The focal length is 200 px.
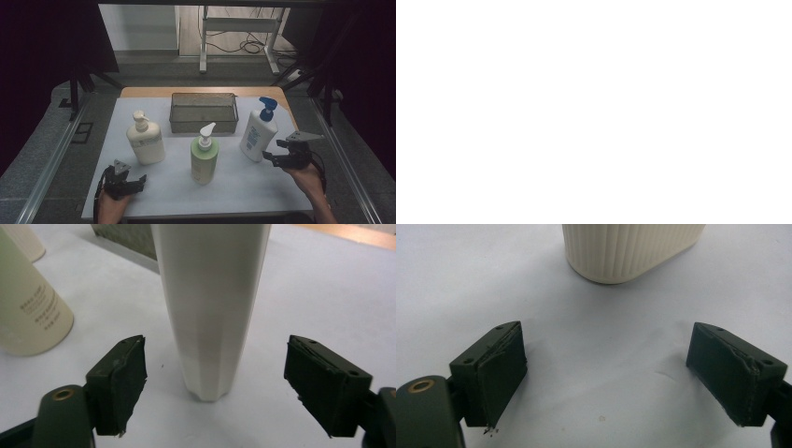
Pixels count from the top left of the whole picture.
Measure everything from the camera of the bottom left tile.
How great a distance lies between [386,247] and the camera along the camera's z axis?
1.024 feet

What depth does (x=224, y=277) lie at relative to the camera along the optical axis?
8.7 cm

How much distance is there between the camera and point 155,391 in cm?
19.3

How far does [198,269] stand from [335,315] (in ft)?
0.71

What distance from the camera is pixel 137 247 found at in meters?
0.31

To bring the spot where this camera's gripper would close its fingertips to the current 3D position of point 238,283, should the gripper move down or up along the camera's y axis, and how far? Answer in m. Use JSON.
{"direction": "up", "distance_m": 0.030}

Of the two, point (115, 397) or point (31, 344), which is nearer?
point (115, 397)

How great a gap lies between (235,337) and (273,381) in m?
0.10

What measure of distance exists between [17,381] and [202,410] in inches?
7.57

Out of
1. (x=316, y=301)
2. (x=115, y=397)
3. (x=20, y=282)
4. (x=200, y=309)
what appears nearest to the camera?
(x=115, y=397)

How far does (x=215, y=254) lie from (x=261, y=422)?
15.0 centimetres

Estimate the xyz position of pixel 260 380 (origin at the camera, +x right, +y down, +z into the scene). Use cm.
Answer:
(6.0, 4.3, 19.5)

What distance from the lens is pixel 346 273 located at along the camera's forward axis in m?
0.27

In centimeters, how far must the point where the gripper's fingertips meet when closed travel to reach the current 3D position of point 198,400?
9.2

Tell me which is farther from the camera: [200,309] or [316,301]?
[316,301]

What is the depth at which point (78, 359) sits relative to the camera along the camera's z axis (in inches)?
8.52

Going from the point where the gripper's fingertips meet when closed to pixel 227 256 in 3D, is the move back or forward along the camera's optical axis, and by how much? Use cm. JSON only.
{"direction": "back", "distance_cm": 3.3}

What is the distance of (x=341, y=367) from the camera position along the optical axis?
0.07 meters

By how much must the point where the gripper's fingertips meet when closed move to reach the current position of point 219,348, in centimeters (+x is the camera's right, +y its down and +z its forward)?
(0.5, 0.1, 1.2)

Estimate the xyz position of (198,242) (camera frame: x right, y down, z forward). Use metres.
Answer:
(0.000, -0.035, 0.076)

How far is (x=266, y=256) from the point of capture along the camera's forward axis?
0.30 meters

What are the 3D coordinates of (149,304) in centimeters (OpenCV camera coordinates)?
(-6.0, -3.9, 25.6)

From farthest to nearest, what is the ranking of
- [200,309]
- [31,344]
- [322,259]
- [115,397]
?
[322,259]
[31,344]
[200,309]
[115,397]

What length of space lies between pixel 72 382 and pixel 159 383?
8.9 cm

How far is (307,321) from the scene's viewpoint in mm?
230

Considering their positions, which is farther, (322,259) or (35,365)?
(322,259)

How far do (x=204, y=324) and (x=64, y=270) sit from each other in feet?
0.99
